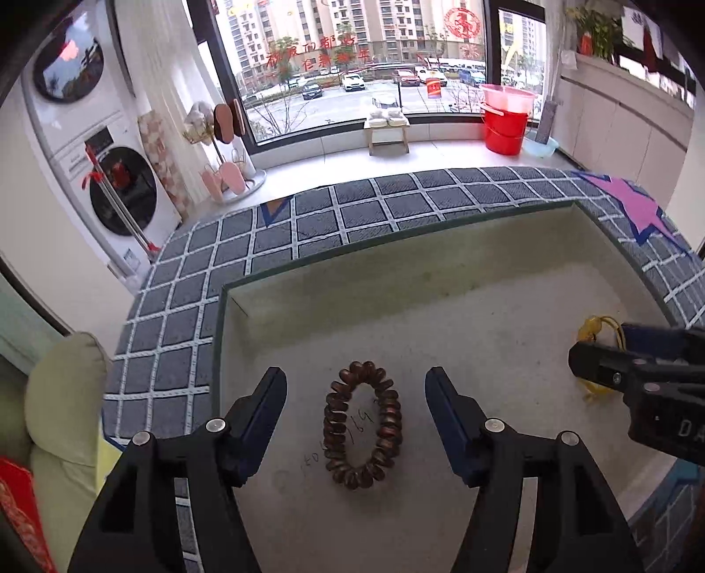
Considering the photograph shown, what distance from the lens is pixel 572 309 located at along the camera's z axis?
5.73 inches

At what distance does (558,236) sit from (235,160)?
1.800 metres

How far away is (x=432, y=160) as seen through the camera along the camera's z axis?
4.592 ft

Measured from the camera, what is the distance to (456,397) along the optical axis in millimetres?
85

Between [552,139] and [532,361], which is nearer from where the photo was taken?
[532,361]

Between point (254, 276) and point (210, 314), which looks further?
point (210, 314)

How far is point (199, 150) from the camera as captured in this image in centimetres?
128.0

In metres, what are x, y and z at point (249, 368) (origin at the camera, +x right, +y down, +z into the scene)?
(-0.066, 0.042, 0.157)

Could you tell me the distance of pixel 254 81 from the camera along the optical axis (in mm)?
1227

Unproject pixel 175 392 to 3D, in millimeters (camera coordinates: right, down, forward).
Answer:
(-129, 65, 156)

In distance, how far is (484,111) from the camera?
1284mm

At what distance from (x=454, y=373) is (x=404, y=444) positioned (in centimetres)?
4.7

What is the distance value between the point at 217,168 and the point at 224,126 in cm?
33.6

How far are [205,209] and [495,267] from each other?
1.779 meters

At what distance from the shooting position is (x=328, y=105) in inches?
56.98

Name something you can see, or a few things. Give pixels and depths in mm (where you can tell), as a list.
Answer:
- pale green cushion (62,397)
- shallow beige tray (441,282): 175 mm
- necklace (593,329)
- red bucket (505,123): 1216 mm
- slipper rack (225,167): 1294 mm
- grey checked cloth (185,291): 216 mm

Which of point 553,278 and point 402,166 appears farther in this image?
point 402,166

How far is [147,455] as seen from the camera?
5.1cm
